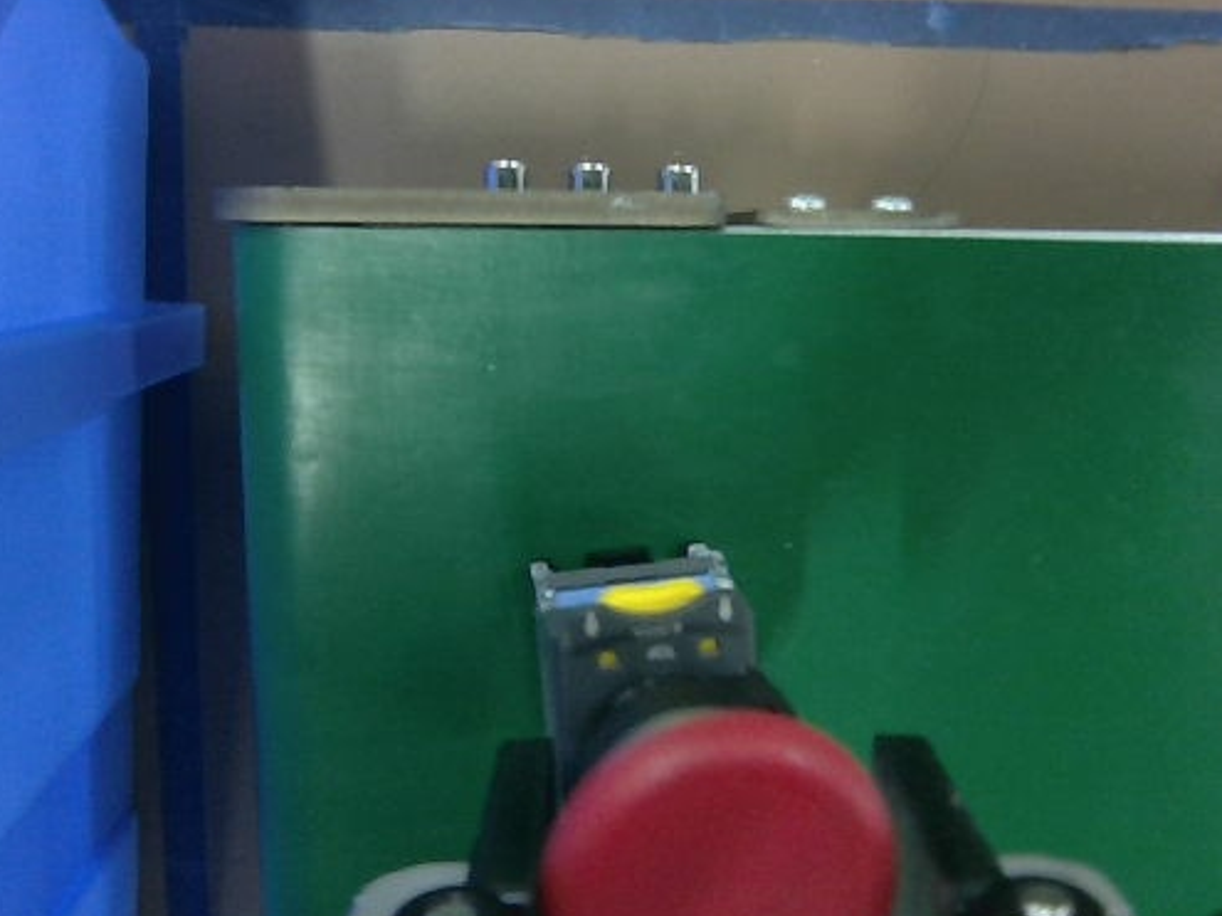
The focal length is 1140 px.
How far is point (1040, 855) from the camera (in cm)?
20.4
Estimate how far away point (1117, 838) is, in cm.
20.5
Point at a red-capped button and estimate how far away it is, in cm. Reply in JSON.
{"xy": [722, 853], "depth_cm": 13.1}
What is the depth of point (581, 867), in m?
0.129
